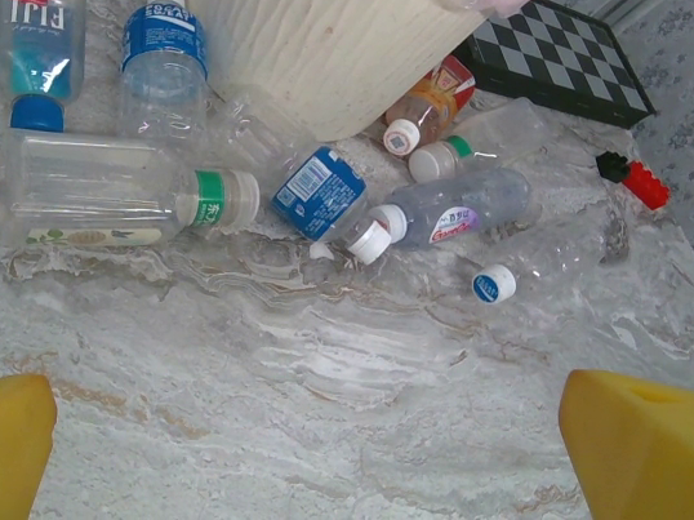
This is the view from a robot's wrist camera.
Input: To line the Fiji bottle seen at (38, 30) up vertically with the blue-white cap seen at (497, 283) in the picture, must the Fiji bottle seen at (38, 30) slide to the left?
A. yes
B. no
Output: B.
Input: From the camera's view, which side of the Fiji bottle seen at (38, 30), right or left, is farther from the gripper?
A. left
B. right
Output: A.
